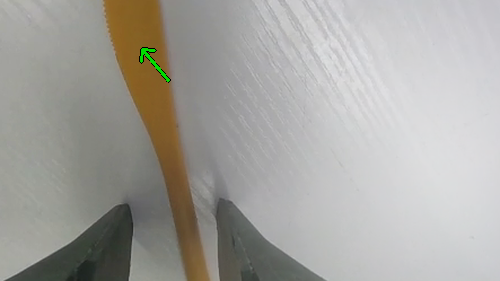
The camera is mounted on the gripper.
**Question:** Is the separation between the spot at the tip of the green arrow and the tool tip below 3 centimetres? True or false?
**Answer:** False

